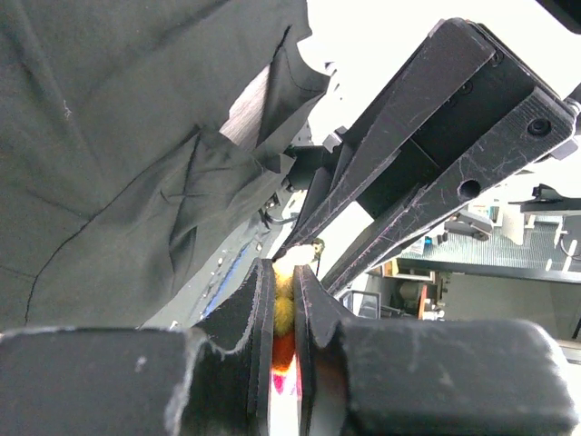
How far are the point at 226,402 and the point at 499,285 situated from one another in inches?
217.97

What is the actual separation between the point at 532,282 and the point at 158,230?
17.935 ft

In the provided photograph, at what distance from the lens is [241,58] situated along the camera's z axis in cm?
40.2

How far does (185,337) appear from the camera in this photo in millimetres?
34

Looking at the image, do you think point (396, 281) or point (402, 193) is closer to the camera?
point (402, 193)

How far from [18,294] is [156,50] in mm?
206

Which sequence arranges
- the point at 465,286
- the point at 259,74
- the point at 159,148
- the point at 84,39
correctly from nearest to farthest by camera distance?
1. the point at 84,39
2. the point at 159,148
3. the point at 259,74
4. the point at 465,286

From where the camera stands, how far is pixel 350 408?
1.19 inches

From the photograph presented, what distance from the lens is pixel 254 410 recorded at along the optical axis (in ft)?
0.212

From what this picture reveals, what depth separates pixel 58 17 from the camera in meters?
0.218

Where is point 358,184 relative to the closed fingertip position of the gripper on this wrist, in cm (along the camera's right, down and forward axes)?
(3.1, -3.3, 0.1)

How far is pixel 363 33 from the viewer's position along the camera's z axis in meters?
0.635

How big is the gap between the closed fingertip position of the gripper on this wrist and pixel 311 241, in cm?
1.6

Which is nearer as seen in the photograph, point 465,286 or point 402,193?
point 402,193

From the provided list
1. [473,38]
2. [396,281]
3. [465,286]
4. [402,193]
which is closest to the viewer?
[473,38]

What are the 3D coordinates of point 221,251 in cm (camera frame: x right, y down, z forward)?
(-7.6, 3.4, 39.2)

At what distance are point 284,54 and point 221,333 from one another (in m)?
0.480

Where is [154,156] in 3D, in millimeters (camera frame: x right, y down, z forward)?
(-113, -52, 295)

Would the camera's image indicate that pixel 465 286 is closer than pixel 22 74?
No

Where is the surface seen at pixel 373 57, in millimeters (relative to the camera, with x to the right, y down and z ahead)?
(156, -308, 672)

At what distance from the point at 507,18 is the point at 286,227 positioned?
0.465m

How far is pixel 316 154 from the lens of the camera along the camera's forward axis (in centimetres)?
47.6

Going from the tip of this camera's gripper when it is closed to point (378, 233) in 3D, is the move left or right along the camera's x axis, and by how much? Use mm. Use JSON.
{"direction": "right", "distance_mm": 40}

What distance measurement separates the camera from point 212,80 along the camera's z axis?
1.176ft

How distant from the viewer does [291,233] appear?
0.513 feet

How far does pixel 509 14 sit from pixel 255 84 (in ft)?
1.361

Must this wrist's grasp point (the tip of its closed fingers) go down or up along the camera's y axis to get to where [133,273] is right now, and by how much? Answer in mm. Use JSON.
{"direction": "down", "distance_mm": 24}
